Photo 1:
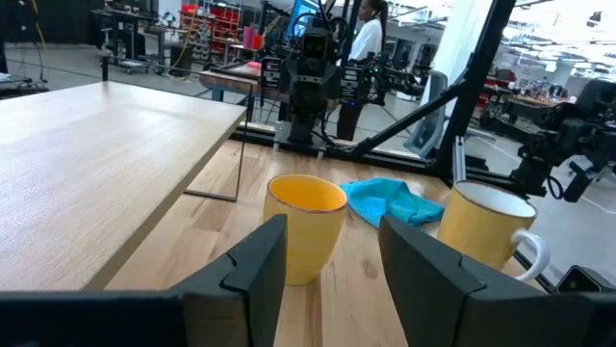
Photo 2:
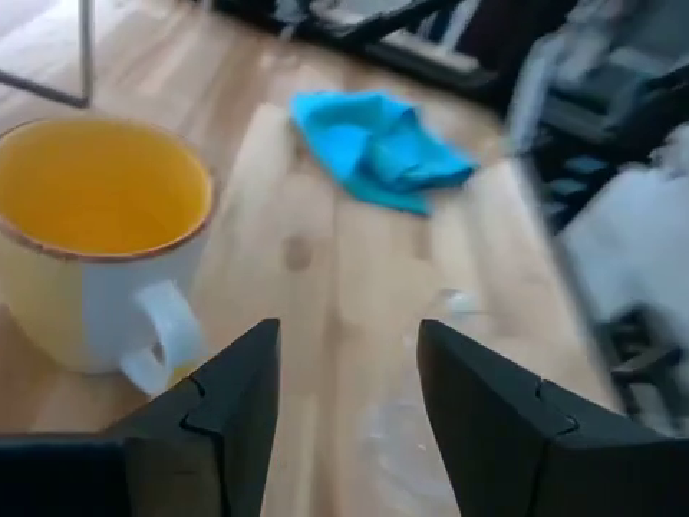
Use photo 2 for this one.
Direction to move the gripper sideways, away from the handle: right.
